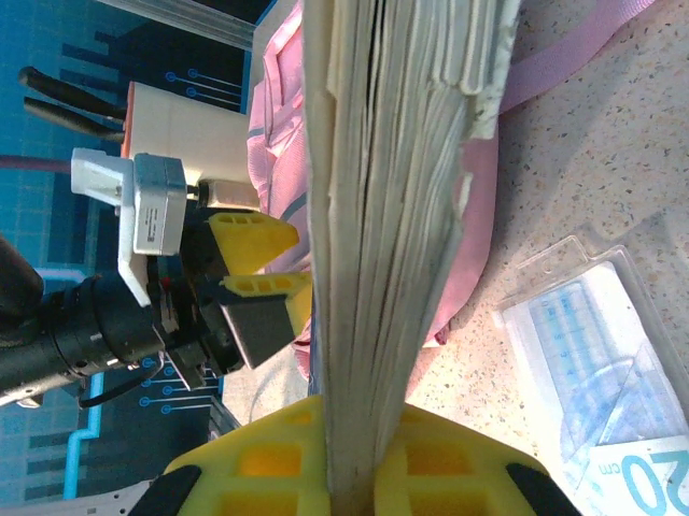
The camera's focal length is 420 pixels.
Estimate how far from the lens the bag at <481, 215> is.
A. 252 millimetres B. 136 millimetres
A
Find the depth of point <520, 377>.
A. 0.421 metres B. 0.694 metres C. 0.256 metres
C
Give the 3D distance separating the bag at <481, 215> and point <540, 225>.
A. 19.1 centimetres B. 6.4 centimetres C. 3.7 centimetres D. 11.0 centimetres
C
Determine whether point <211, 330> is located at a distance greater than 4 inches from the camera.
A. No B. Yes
B
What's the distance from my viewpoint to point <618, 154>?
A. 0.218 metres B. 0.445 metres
A
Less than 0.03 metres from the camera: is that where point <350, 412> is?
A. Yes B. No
B
